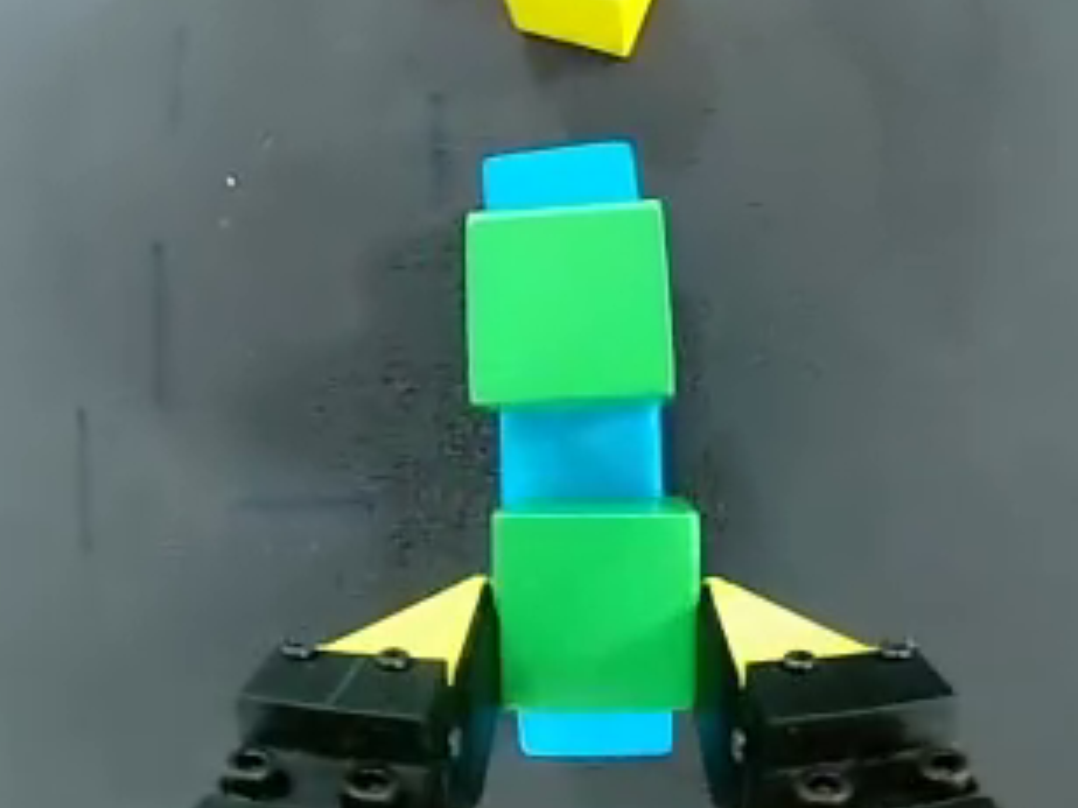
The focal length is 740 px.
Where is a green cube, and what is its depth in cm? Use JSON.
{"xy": [565, 278], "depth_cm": 11.1}
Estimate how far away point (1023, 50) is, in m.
0.171
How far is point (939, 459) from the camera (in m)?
0.157
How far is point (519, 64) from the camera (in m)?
0.180
